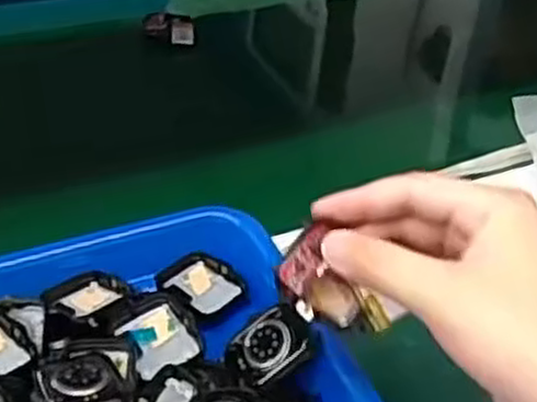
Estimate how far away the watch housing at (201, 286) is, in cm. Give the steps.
Opposite edges: (173, 262), (234, 304)
Real size ≈ 3.9 cm
Apparent size = √((234 - 173)² + (304 - 262)²) = 74 px
Focal length ≈ 780 px
Depth = focal length · real size / apparent size = 780 · 3.9 / 74 = 41.1 cm
